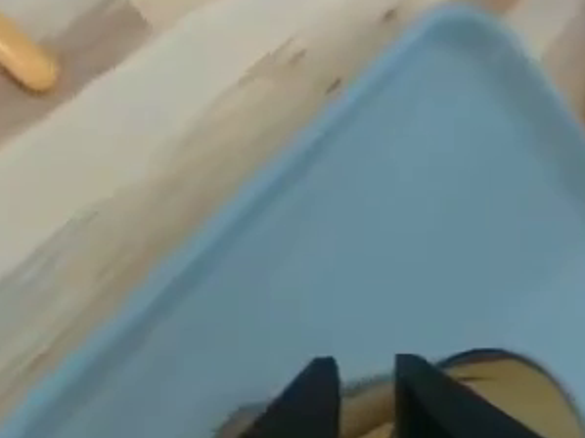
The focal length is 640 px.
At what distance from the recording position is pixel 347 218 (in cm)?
37.4

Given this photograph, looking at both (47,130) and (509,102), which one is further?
(509,102)

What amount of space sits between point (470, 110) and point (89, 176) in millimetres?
269

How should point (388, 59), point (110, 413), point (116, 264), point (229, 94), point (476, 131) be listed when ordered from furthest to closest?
point (476, 131) → point (388, 59) → point (229, 94) → point (116, 264) → point (110, 413)

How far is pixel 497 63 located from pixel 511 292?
0.17 m

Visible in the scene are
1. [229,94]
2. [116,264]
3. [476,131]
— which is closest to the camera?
[116,264]

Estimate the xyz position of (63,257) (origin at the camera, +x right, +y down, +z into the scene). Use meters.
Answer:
(-0.105, 0.018, 0.292)

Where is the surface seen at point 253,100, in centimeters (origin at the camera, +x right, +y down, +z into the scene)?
(-2.2, -6.6, 36.5)

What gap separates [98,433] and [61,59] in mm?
179

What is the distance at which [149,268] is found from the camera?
0.31 metres

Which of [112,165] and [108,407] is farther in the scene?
[112,165]

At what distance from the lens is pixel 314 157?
37.1 cm

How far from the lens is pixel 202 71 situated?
1.161ft

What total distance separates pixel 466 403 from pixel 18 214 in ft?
0.83

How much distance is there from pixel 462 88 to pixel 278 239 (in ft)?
0.63

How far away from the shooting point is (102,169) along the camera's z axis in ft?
1.02

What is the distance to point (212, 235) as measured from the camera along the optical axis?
0.31m

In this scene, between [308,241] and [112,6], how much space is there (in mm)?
159

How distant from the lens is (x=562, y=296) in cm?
44.9

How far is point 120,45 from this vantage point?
0.33 m

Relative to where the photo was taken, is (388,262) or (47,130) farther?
(388,262)

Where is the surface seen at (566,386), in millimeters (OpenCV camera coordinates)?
(191, 116, 428)

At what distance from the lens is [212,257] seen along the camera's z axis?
1.068 ft
